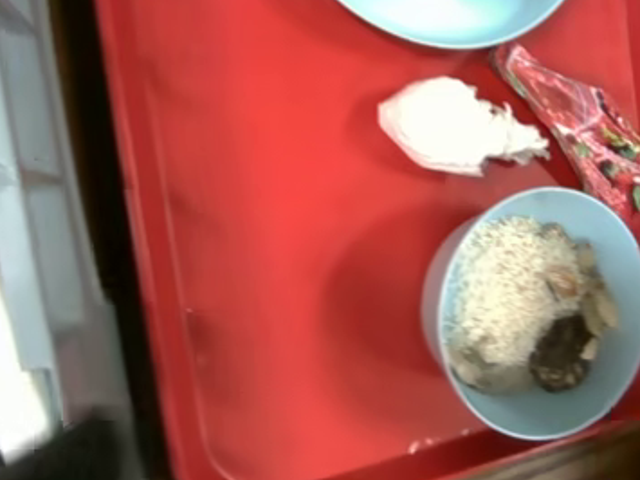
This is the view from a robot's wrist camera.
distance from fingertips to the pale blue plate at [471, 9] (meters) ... 0.263
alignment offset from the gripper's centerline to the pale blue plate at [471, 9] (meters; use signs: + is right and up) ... (0.046, 0.040)
